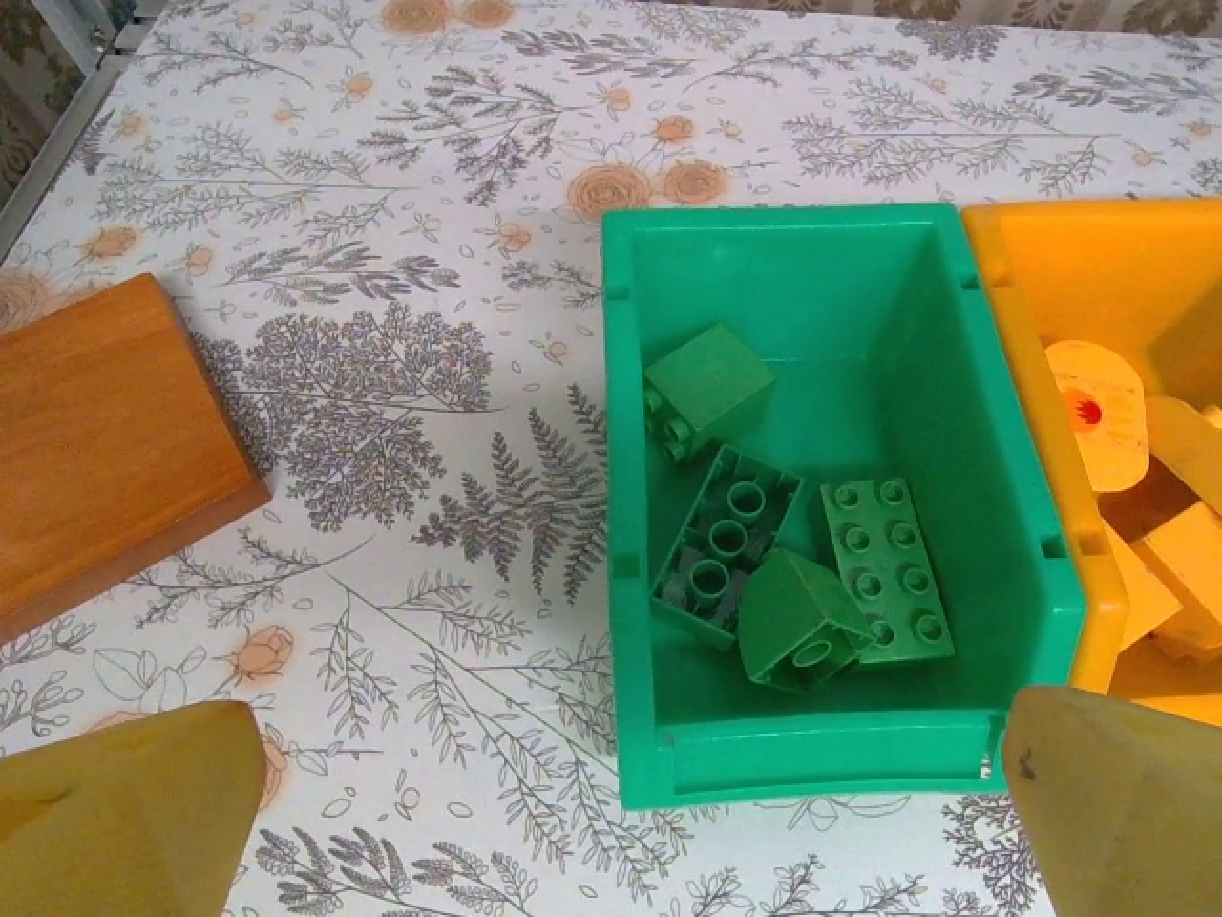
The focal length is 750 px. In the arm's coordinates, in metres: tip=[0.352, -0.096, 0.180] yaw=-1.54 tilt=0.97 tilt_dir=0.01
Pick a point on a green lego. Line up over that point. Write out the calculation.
Green lego: at (707, 390)
Going straight down, the gripper lands at: (616, 820)
Gap right in the picture ≈ 0.033 m
Gap up in the picture ≈ 0.137 m
Picture right, in the arm's axes = (cos(yaw), sin(yaw)) = (cos(-1.54), sin(-1.54)) = (0.031, -1.000)
Picture up, in the arm's axes = (-sin(yaw), cos(yaw)) = (1.000, 0.031)
Move = gap right * picture right + gap up * picture up = 0.033 * (0.031, -1.000) + 0.137 * (1.000, 0.031) = (0.138, -0.029) m
New position = tip + move = (0.352, -0.096) + (0.138, -0.029) = (0.490, -0.125) m
Length of the move = sqrt(0.138^2 + (-0.029)^2) = 0.141 m
Lined up before moving (within 0.02 m)? 0.141 >= 0.02, so no
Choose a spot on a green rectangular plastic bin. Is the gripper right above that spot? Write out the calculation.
Green rectangular plastic bin: at (860, 300)
Going straight down, the gripper lands at: (616, 820)
Gap right in the picture ≈ 0.091 m
Gap up in the picture ≈ 0.170 m
Picture right, in the arm's axes = (cos(yaw), sin(yaw)) = (cos(-1.54), sin(-1.54)) = (0.031, -1.000)
Picture up, in the arm's axes = (-sin(yaw), cos(yaw)) = (1.000, 0.031)
Move = gap right * picture right + gap up * picture up = 0.091 * (0.031, -1.000) + 0.170 * (1.000, 0.031) = (0.173, -0.086) m
New position = tip + move = (0.352, -0.096) + (0.173, -0.086) = (0.525, -0.182) m
Length of the move = sqrt(0.173^2 + (-0.086)^2) = 0.193 m
Lined up (within 0.02 m)? 0.193 >= 0.02, so no
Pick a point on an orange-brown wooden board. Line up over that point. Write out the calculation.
Orange-brown wooden board: at (125, 463)
Going straight down, the gripper lands at: (616, 820)
Gap right in the picture ≈ -0.183 m
Gap up in the picture ≈ 0.121 m
Picture right, in the arm's axes = (cos(yaw), sin(yaw)) = (cos(-1.54), sin(-1.54)) = (0.031, -1.000)
Picture up, in the arm's axes = (-sin(yaw), cos(yaw)) = (1.000, 0.031)
Move = gap right * picture right + gap up * picture up = -0.183 * (0.031, -1.000) + 0.121 * (1.000, 0.031) = (0.115, 0.187) m
New position = tip + move = (0.352, -0.096) + (0.115, 0.187) = (0.467, 0.091) m
Length of the move = sqrt(0.115^2 + 0.187^2) = 0.220 m
Lined up before moving (within 0.02 m)? 0.220 >= 0.02, so no
